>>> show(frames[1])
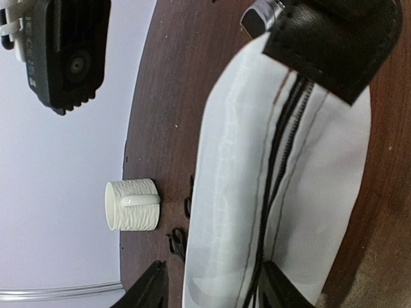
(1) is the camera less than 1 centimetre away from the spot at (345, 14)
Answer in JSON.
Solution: {"result": false}
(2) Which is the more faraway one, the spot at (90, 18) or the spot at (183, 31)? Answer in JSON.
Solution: {"result": "spot at (183, 31)"}
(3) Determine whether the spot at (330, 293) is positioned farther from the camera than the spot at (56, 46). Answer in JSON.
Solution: {"result": true}
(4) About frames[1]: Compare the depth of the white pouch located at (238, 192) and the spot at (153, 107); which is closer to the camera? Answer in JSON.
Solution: {"result": "white pouch located at (238, 192)"}
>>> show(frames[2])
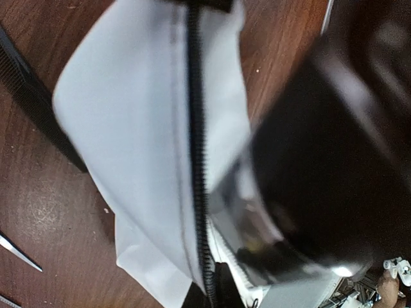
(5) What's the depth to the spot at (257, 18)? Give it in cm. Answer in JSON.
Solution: {"result_cm": 19.1}
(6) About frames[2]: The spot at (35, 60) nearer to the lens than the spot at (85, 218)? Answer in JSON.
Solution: {"result": true}
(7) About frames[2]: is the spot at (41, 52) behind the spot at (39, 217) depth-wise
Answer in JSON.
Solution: {"result": false}
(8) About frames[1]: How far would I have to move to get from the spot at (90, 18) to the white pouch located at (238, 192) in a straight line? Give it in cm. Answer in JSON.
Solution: {"result_cm": 8.8}
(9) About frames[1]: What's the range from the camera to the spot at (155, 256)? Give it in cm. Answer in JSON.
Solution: {"result_cm": 39.8}
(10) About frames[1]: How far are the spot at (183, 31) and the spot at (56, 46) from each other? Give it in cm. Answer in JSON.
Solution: {"result_cm": 34.6}
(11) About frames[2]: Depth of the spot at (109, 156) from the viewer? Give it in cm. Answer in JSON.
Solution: {"result_cm": 14.2}
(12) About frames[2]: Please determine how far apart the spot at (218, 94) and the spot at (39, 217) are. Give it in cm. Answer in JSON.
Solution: {"result_cm": 18.2}
